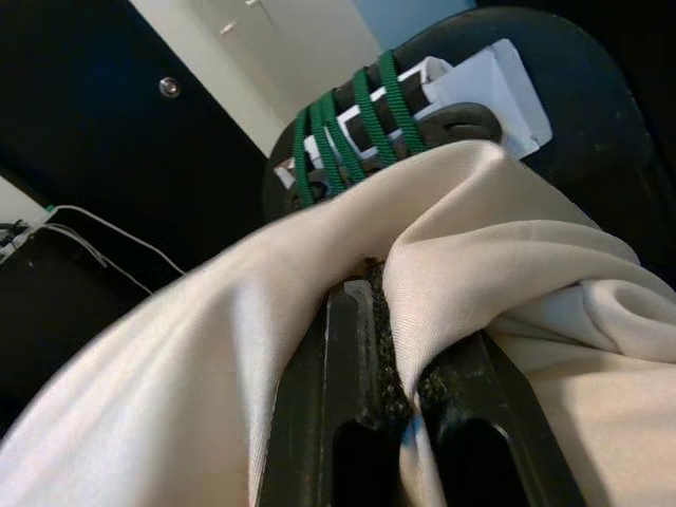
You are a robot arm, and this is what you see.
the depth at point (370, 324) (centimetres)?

7.1 cm

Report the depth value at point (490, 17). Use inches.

14.3 in

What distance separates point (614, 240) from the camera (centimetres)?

9.9 cm

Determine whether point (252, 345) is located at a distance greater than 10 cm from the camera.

No

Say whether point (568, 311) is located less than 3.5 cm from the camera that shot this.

No

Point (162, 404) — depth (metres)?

0.068 m

